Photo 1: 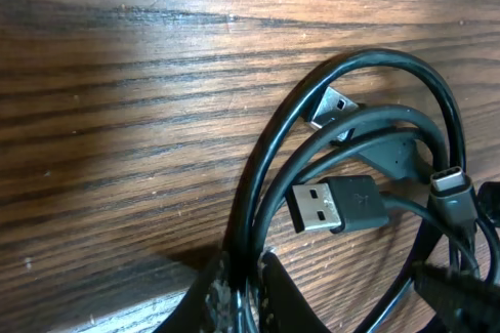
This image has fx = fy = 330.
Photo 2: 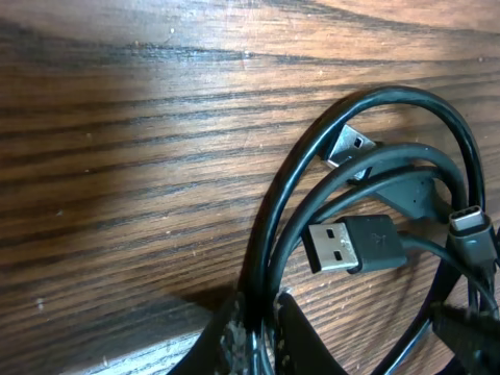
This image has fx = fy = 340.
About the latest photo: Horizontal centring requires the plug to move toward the left.
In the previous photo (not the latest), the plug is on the right.
